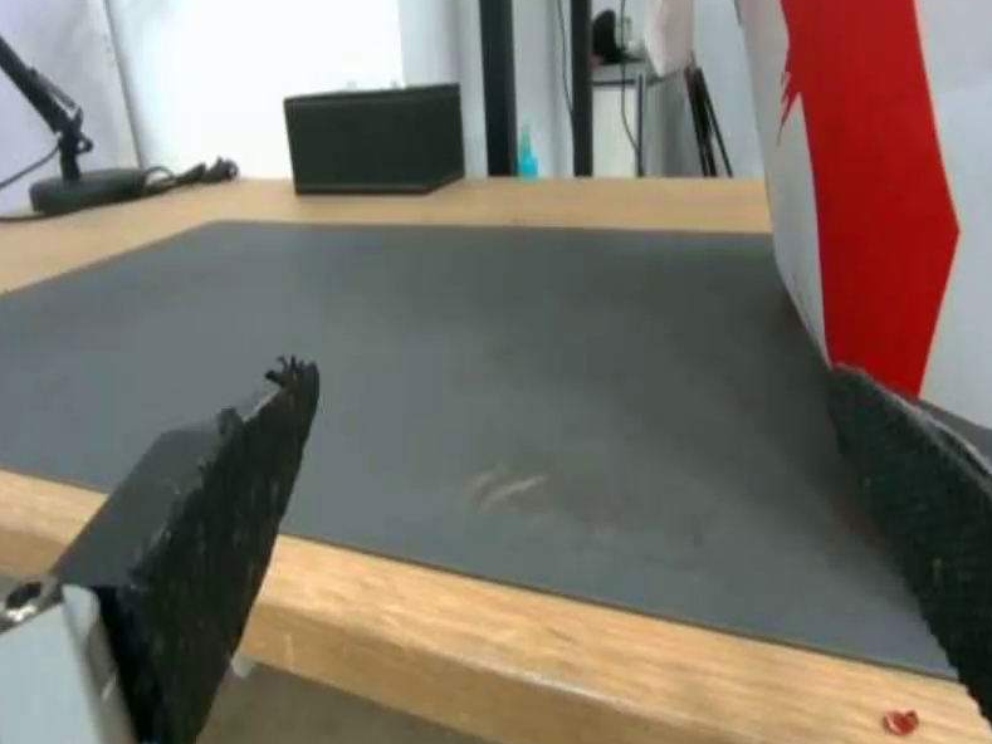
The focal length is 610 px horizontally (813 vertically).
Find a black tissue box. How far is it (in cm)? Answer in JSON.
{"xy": [357, 142], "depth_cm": 77.9}
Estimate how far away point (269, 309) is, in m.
0.444
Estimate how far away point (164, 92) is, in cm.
101.7
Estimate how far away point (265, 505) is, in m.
0.100
